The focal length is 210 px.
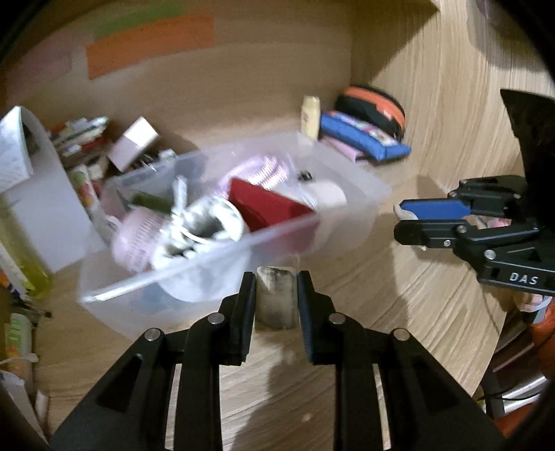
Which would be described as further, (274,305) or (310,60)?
(310,60)

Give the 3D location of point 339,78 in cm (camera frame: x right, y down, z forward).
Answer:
(13.8, -33.0, 38.4)

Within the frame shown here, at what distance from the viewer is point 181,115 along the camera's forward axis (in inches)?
11.28

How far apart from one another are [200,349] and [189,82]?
0.350 meters

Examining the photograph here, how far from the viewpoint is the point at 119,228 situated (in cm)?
13.9

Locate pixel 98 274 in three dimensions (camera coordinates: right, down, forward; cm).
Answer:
(-17.0, 4.7, 14.5)

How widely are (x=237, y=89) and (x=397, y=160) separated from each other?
34.0 cm

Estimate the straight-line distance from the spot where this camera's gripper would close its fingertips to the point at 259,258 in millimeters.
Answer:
22

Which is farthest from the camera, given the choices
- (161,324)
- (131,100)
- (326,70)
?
(326,70)

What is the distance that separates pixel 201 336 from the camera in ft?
0.218

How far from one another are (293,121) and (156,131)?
10.56 inches

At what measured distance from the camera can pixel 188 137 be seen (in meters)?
0.316

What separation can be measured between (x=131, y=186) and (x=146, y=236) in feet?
0.341

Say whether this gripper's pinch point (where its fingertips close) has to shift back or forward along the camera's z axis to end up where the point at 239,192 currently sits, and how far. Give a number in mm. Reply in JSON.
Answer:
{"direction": "forward", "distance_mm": 32}

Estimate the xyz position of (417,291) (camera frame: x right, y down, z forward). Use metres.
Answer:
(0.137, 0.065, 0.172)

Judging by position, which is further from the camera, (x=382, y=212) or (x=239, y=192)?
(x=382, y=212)

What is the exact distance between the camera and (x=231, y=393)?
0.377ft

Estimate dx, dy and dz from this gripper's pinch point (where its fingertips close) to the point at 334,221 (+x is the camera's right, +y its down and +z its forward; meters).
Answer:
(0.043, -0.038, 0.026)

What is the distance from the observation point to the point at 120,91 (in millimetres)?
203

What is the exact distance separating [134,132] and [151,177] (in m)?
0.073

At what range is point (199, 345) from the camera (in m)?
0.062

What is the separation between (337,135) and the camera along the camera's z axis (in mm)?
365

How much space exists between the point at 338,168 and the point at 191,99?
0.253m

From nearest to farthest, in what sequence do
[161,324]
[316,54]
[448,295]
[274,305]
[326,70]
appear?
[274,305] → [161,324] → [448,295] → [316,54] → [326,70]

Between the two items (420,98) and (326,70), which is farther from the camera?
(326,70)

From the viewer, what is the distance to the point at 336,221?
0.520 feet

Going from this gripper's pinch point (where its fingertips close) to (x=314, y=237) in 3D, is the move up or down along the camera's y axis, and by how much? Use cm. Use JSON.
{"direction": "up", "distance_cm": 2.5}
